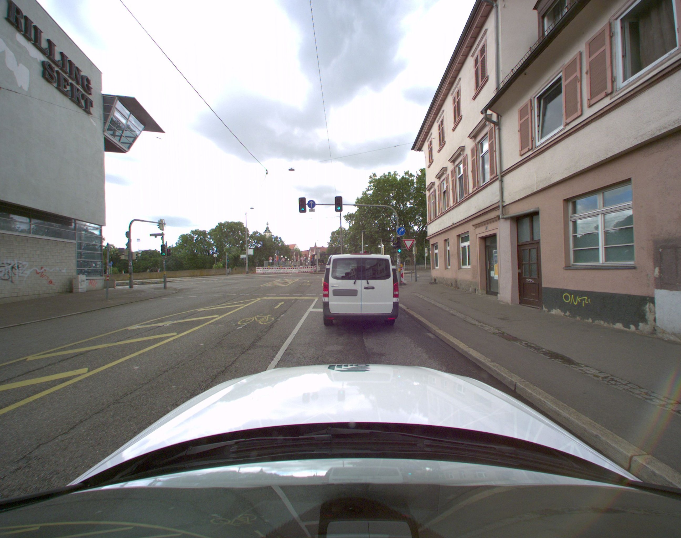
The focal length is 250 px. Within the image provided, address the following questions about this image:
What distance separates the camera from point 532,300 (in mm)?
8441

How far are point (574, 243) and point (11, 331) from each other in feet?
50.5

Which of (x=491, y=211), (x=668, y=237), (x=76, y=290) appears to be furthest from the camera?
(x=76, y=290)

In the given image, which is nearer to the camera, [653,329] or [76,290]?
[653,329]

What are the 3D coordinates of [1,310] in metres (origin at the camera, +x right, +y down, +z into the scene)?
(-14.08, 1.75, 10.44)

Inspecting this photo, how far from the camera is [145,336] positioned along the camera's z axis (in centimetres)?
584

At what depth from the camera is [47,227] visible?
1487 cm

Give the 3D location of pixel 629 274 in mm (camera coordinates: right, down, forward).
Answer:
(5891, 138, 5284)

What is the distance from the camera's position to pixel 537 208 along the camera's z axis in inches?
303

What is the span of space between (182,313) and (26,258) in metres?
12.9

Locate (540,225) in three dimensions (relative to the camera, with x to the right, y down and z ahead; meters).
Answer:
(5.82, -1.23, 7.59)

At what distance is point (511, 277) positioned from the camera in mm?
9036

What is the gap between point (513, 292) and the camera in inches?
354

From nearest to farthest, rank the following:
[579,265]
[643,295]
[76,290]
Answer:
[643,295], [579,265], [76,290]

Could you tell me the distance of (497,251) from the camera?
9858 mm

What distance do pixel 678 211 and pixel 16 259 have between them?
960 inches

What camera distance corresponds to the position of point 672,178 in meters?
4.54

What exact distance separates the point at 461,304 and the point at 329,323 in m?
5.65

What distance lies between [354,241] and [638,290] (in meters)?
44.2

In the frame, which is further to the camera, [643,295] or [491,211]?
[491,211]

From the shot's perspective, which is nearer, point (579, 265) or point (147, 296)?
point (579, 265)

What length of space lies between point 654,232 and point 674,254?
1.70 ft

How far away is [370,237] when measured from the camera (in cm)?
5118
